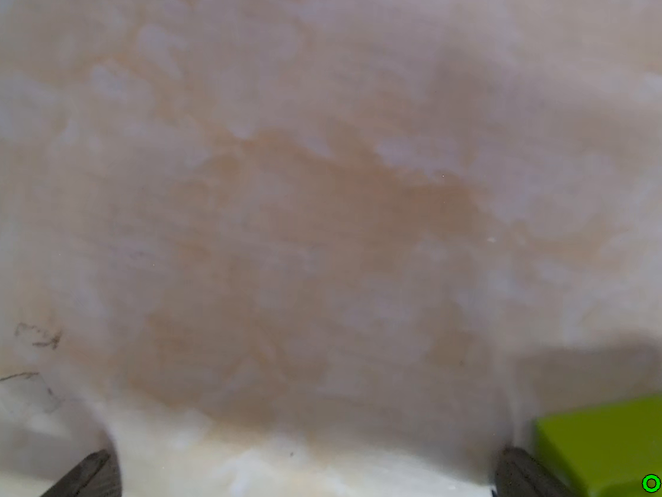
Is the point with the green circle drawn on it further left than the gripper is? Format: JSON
{"value": false}
